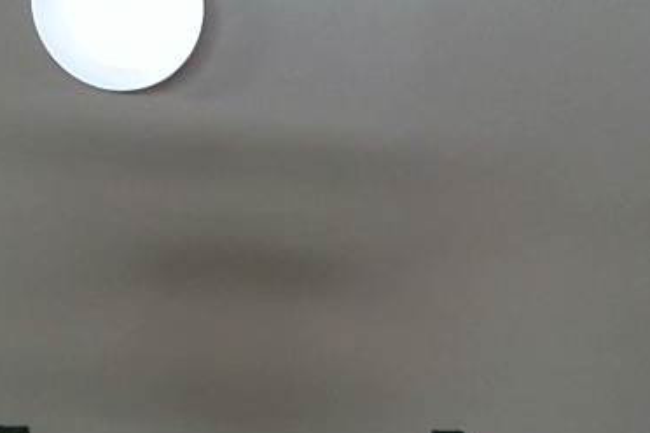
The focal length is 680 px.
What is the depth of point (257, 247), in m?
0.57
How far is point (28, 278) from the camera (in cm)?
57.4
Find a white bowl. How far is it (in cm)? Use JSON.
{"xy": [117, 0], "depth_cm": 51.1}
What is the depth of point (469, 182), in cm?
55.2
